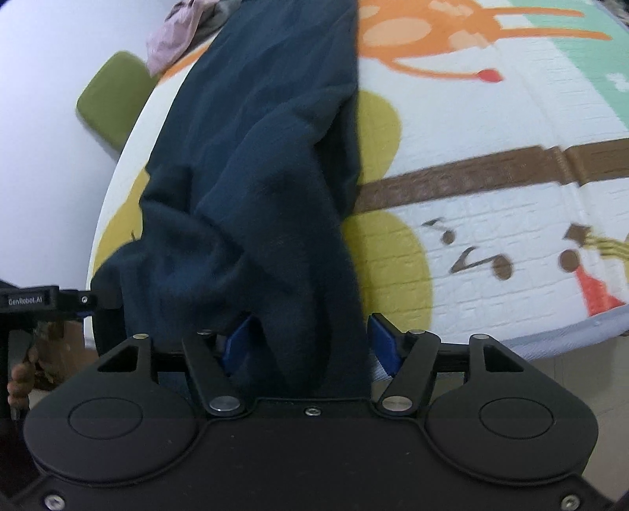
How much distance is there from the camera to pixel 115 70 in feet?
2.988

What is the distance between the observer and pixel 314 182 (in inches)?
6.26

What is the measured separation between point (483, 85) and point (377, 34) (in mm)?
145

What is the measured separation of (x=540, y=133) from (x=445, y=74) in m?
0.097

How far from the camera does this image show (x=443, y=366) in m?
0.086

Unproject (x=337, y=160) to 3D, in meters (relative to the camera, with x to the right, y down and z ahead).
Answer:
(0.016, -0.068, 0.204)

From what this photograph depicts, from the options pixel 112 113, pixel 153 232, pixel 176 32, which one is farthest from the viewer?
pixel 112 113

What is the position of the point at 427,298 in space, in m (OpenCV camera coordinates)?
(0.065, 0.025, 0.162)

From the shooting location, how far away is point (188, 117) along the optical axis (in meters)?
0.330

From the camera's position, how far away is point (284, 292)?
15.2 centimetres

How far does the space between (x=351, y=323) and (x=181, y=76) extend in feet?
1.883

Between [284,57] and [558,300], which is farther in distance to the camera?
[284,57]

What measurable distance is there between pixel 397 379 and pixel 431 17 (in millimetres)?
365

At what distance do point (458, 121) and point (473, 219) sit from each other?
3.16 inches

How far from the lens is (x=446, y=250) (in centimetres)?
16.4

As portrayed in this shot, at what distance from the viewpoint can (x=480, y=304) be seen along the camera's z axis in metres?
0.147

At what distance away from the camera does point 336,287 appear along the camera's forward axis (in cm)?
15.0

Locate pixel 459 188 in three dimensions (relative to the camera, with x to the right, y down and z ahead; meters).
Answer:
(0.093, -0.043, 0.170)

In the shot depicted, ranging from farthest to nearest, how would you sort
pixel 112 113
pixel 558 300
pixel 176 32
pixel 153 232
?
pixel 112 113
pixel 176 32
pixel 153 232
pixel 558 300

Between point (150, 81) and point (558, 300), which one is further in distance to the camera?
point (150, 81)

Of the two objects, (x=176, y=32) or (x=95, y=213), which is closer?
(x=176, y=32)

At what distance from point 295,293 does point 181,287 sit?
0.088 m

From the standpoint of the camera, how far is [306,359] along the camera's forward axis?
0.145 m
